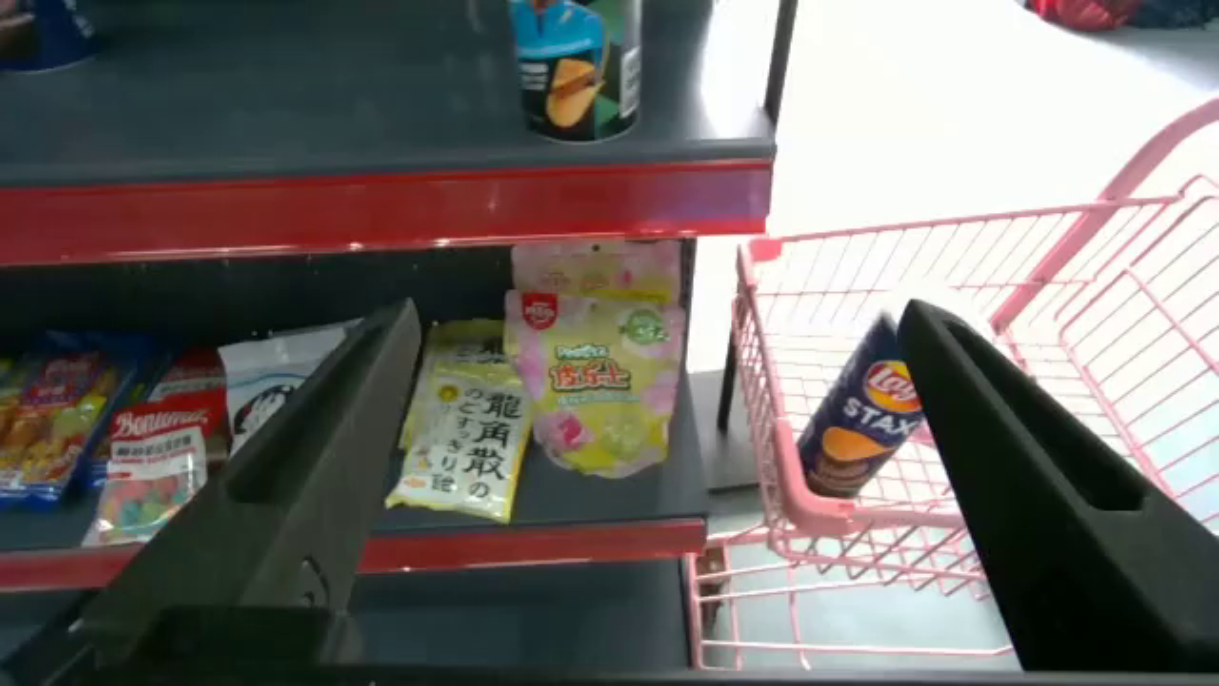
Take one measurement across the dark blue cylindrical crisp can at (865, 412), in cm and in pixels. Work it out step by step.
Actual size ≈ 6.3 cm
Edges: (831, 390), (906, 438)
Size in the image = √((906 - 831)² + (438 - 390)²) = 89 px
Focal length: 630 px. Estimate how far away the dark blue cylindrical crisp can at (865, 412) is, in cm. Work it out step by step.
Distance from the camera = focal length × actual size / size in the image = 630 × 6.3 / 89 = 44.6 cm
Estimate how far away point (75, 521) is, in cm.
65.2
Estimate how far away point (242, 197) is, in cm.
33.0
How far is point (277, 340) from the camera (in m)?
0.737
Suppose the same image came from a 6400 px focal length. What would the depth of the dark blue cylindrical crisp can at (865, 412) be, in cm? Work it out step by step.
Distance from the camera = focal length × actual size / size in the image = 6400 × 6.3 / 89 = 453.0 cm
